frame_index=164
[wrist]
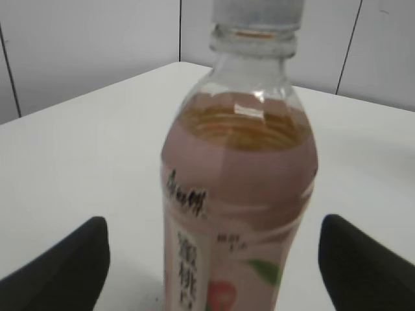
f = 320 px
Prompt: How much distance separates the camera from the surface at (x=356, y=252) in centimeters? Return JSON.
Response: {"answer_cm": 8.9}

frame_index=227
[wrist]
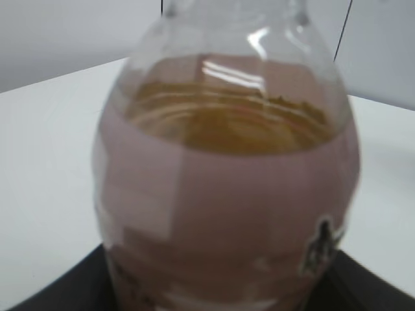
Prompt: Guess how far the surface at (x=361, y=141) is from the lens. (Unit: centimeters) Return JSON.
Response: {"answer_cm": 42.1}

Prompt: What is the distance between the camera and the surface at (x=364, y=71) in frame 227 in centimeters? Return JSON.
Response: {"answer_cm": 56.5}

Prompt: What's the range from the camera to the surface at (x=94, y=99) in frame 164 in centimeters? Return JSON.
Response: {"answer_cm": 53.5}

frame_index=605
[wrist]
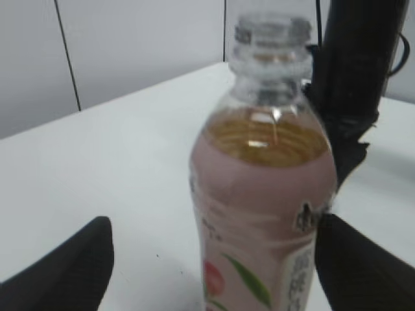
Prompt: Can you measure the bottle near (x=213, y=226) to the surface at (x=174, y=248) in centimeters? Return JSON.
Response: {"answer_cm": 17.4}

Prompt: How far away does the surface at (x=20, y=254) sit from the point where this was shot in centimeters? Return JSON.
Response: {"answer_cm": 28.1}

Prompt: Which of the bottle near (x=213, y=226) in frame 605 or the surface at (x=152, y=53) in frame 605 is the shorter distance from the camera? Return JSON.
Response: {"answer": "bottle near (x=213, y=226) in frame 605"}

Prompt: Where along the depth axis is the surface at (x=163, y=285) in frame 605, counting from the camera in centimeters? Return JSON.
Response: {"answer_cm": 25.5}

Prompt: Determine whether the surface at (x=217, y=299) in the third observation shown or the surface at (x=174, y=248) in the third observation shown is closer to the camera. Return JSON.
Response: {"answer": "surface at (x=217, y=299) in the third observation shown"}

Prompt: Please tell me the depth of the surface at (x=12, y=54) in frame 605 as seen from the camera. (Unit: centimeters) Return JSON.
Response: {"answer_cm": 49.1}

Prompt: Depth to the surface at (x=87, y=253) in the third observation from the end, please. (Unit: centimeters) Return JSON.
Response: {"answer_cm": 9.3}

